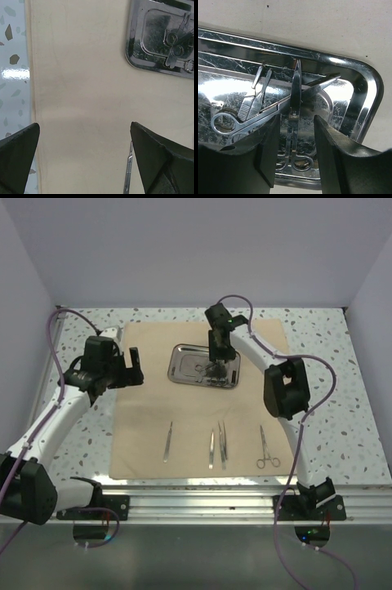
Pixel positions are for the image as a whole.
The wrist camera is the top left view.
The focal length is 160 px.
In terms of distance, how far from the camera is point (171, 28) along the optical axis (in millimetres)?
331

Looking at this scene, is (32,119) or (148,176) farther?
(32,119)

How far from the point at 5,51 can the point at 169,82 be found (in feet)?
1.038

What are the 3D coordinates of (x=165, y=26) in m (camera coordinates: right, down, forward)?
(0.142, -0.145, 0.327)

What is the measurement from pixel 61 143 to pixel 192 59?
32.6 cm

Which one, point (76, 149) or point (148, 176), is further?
point (76, 149)

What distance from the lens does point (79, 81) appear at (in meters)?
0.291

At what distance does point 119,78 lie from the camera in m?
0.309

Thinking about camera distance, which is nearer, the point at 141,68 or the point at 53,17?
the point at 53,17

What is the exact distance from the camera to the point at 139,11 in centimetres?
31.2

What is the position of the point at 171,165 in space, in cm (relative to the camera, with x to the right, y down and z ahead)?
(3.5, 3.3, 7.5)

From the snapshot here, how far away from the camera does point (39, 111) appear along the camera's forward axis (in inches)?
10.91

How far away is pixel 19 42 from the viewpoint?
10.42 inches

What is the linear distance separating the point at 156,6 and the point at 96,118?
10.04 inches

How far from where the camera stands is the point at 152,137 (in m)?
0.102

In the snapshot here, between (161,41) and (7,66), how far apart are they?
0.298 metres

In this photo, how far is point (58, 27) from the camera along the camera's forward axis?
27.8 centimetres
